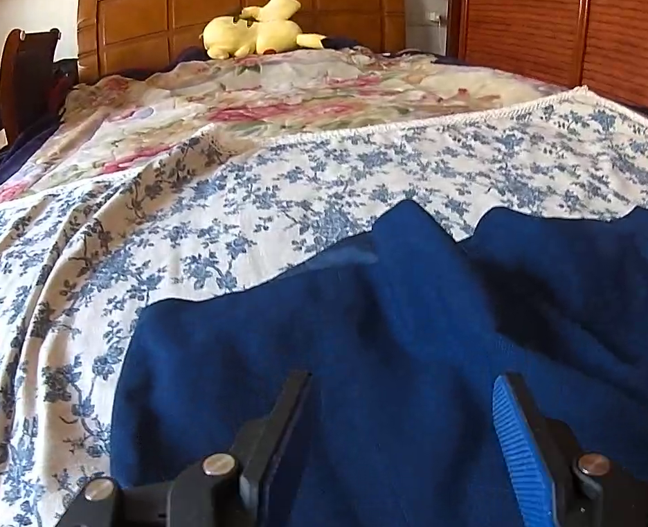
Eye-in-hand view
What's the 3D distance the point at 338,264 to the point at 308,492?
approximately 17.1 cm
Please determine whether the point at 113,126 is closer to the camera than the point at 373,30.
yep
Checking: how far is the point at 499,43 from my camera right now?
approximately 128.8 cm
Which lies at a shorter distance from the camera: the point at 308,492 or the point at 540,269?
the point at 308,492
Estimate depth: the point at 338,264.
approximately 30.1 cm
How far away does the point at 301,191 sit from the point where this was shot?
approximately 49.8 cm
